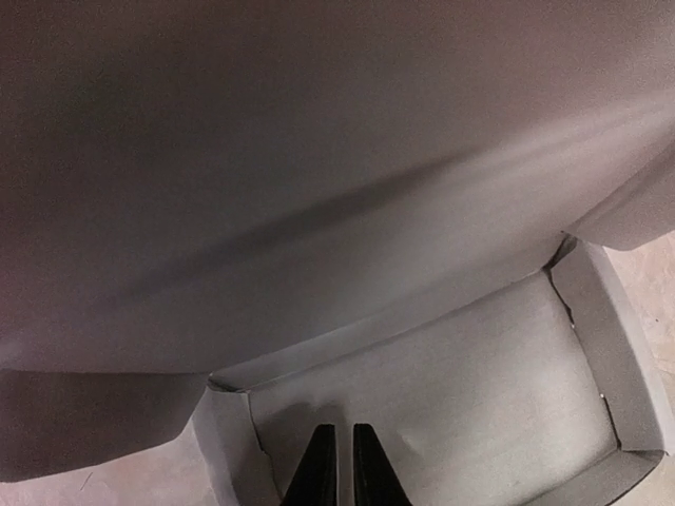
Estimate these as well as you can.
### Depth of the point at (x=431, y=391) from the viewer (centimetres)? A rough figure will do.
Roughly 11 cm

### How far is the point at (x=424, y=433) from where the picture was taken (centimetres)? A rough figure will do.
Roughly 11 cm

### Give me the depth of the point at (x=502, y=381). Give it in centimetres. A rough figure will do.
Roughly 11 cm

### What's the length of the vector from the point at (x=594, y=459) to the point at (x=502, y=381) (centimetres)? A rough figure will do.
Roughly 5 cm

### How far does the camera sit from the point at (x=408, y=485) (centimetres)? A rough figure will do.
Roughly 10 cm

### How far is the point at (x=504, y=442) from where the picture was taken (centimetres)? A rough figure will do.
Roughly 11 cm

### I want to know how far the point at (x=508, y=473) is from the camera. Give it in centimetres. A rough figure will do.
Roughly 10 cm

### Taking depth into account, what's the distance between the point at (x=508, y=473) and the point at (x=424, y=433) (centimetres)? A rough figure will do.
Roughly 3 cm

